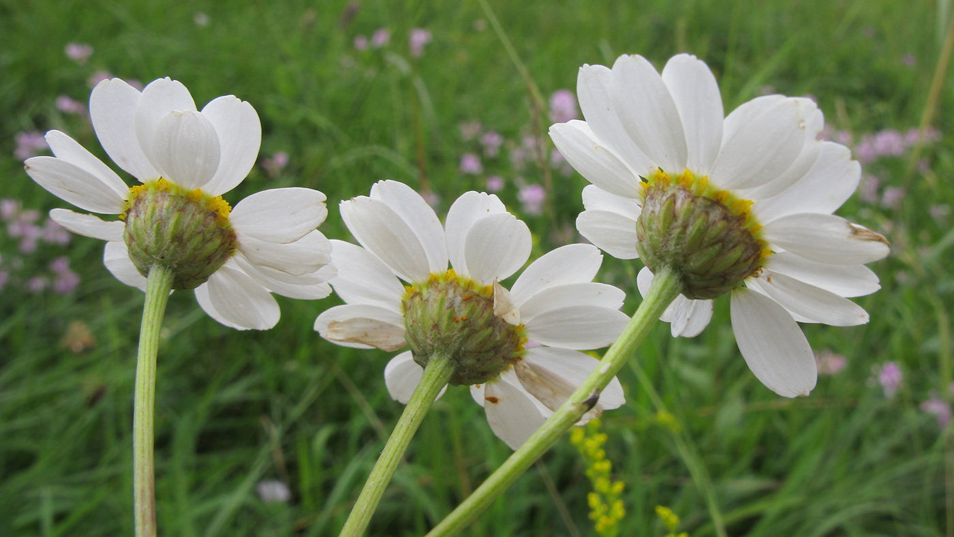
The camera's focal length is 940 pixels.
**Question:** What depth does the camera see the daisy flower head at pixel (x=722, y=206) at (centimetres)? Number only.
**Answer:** 9.7

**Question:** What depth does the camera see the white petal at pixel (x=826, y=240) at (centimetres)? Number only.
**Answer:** 9.1

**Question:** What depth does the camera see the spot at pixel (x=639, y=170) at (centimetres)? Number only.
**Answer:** 10.1

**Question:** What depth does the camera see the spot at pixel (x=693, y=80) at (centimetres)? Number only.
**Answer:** 9.3

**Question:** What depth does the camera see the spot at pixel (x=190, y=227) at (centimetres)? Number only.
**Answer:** 10.1

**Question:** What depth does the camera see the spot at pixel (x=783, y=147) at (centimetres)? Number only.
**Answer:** 9.0

